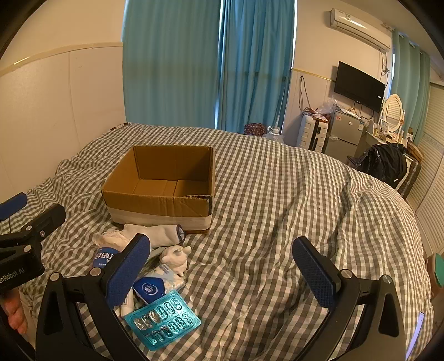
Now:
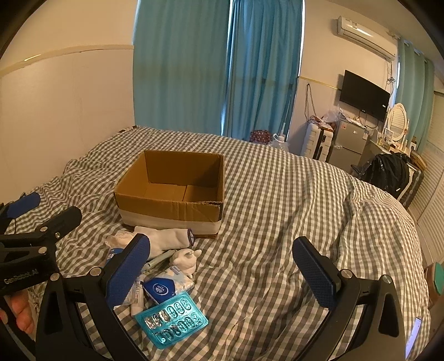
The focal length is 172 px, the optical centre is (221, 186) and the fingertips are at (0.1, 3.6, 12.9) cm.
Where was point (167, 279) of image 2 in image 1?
[156, 278]
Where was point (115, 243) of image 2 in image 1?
[103, 242]
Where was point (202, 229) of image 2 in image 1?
[192, 224]
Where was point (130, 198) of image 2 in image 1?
[117, 195]
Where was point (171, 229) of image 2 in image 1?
[160, 226]
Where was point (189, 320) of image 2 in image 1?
[180, 320]
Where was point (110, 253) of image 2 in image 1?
[98, 252]
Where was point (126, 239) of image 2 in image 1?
[114, 238]
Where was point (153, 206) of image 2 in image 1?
[141, 202]
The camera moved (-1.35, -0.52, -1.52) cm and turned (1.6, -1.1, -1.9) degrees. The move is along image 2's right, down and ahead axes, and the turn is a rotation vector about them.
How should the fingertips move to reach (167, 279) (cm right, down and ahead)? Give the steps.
In image 1: (156, 278)
Lens distortion: too large to triangulate
Depth by eye ≈ 23.6 cm
Right of the camera ≈ -8.7 cm
Down from the camera ≈ 14.9 cm
Offset = (right, down, depth) - fingertips = (-8.7, 14.9, 23.6) - (0.1, 3.6, 12.9) = (-8.8, 11.3, 10.7) cm
Would the fingertips close on that exact spot? no
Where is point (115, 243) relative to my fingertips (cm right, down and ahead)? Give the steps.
In image 1: (103, 242)
Lens distortion: too large to triangulate
Depth by eye ≈ 23.6 cm
Right of the camera ≈ -18.0 cm
Down from the camera ≈ 9.7 cm
Offset = (right, down, depth) - fingertips = (-18.0, 9.7, 23.6) - (0.1, 3.6, 12.9) = (-18.1, 6.1, 10.7) cm
Would the fingertips close on that exact spot? no
